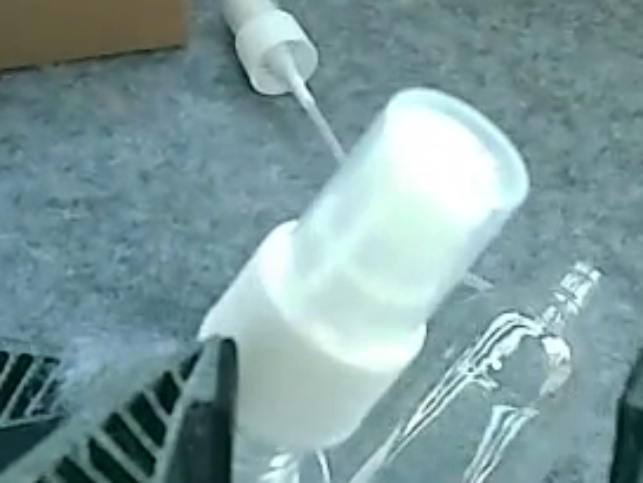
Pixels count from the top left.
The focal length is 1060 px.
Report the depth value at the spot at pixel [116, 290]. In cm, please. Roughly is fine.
Maybe 30 cm.
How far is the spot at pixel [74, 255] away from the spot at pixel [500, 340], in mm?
Straight line: 123 mm.
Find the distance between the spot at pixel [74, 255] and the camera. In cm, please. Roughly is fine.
Approximately 31 cm.
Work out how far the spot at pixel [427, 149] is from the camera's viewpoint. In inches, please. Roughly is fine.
4 in, roughly.
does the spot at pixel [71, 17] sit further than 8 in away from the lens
yes
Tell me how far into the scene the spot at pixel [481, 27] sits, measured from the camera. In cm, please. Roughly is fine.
I'd say 36 cm.
